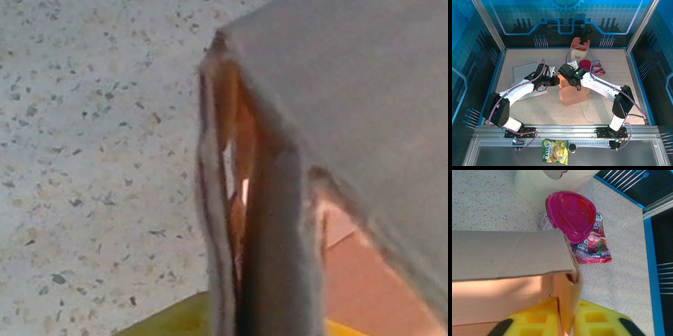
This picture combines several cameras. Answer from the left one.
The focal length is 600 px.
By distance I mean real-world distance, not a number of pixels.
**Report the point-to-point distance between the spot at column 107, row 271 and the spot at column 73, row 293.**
0.5 inches

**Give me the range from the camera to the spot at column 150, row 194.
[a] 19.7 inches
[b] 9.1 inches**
b

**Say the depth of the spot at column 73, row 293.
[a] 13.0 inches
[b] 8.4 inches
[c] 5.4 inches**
b

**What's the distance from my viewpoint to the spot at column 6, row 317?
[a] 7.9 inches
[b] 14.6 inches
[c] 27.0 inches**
a

